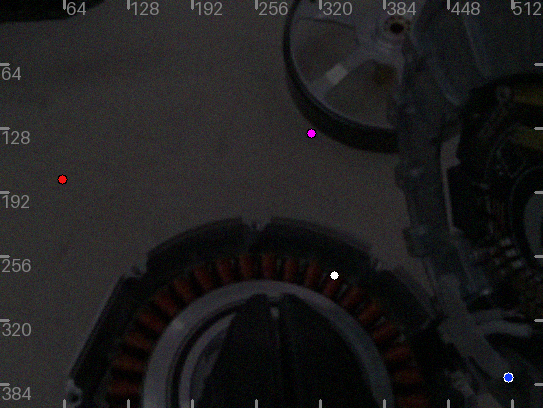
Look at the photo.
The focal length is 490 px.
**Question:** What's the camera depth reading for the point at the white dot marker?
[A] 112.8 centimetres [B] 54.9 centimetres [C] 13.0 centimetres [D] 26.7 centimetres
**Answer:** C

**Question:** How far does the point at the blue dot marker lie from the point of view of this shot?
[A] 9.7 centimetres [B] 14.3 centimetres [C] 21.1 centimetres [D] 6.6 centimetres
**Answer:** A

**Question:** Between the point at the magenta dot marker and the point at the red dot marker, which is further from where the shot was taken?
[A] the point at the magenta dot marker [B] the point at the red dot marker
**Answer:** A

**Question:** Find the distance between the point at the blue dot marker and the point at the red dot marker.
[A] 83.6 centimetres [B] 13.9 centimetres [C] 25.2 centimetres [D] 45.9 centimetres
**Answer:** B

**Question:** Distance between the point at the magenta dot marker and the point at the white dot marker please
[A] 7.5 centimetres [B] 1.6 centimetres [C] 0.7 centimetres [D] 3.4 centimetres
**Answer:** A

